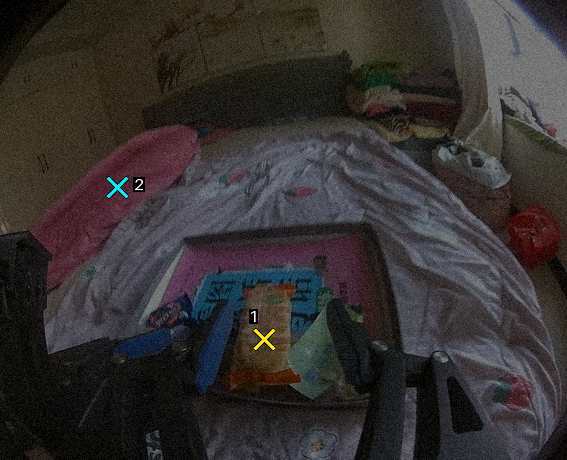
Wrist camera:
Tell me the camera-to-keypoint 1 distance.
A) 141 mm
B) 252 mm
A
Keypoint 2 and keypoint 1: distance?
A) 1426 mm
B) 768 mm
B
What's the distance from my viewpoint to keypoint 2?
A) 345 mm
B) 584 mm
B
